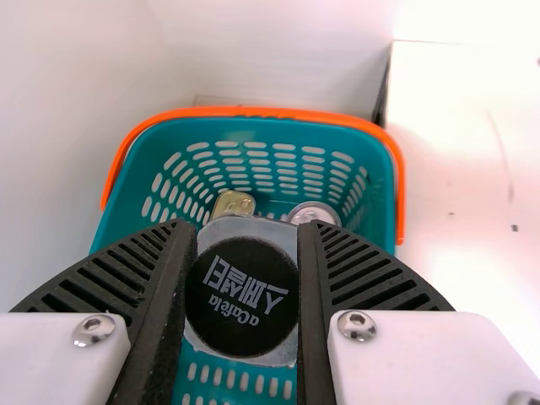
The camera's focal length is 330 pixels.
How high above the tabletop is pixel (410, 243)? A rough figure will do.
0 cm
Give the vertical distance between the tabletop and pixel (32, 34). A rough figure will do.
12 cm
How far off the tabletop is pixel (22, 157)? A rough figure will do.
7 cm
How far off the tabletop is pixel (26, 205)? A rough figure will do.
4 cm
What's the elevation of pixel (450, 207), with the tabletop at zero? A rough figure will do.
0 cm
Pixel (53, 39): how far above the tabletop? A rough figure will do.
10 cm
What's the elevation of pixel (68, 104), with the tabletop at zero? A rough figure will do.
6 cm
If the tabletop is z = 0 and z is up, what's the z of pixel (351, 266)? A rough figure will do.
23 cm
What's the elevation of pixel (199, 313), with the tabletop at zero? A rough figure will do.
22 cm
